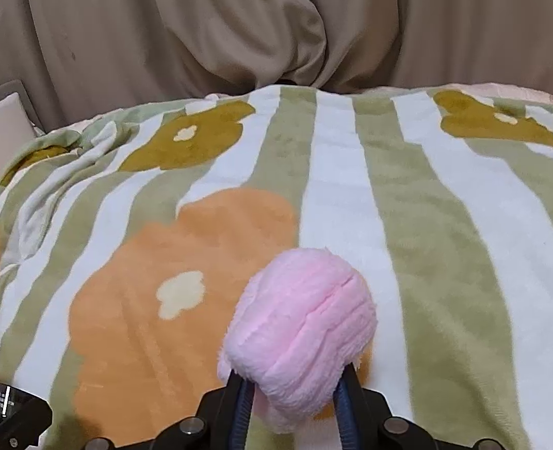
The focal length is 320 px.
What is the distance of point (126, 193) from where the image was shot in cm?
39.2

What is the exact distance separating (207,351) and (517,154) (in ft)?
1.14

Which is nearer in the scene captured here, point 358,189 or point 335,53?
point 358,189

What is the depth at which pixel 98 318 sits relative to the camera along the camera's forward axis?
0.764 ft

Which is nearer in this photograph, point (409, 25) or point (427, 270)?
point (427, 270)

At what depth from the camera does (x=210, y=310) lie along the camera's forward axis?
0.686 ft

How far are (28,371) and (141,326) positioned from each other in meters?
0.14

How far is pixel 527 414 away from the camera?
11.0cm

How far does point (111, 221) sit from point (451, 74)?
0.84m

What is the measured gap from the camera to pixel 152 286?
0.24 m

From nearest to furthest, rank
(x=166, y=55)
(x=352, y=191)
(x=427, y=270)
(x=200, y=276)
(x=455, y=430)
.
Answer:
(x=455, y=430) < (x=427, y=270) < (x=200, y=276) < (x=352, y=191) < (x=166, y=55)

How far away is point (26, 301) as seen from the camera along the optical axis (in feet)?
0.96

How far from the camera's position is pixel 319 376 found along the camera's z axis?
0.09 metres

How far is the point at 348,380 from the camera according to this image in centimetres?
9.1

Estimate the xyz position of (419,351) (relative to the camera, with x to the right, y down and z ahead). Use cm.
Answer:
(8.2, 6.9, 15.6)

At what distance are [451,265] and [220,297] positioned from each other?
160 millimetres

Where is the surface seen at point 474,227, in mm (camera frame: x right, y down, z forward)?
(145, -5, 201)

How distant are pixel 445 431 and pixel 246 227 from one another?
8.88 inches

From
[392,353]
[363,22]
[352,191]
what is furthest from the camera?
[363,22]

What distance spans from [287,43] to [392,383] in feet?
2.29

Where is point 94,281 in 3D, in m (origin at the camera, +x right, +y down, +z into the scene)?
(-0.189, 0.050, 0.284)

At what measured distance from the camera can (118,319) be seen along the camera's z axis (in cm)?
22.5

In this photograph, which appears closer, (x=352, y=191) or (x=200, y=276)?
(x=200, y=276)
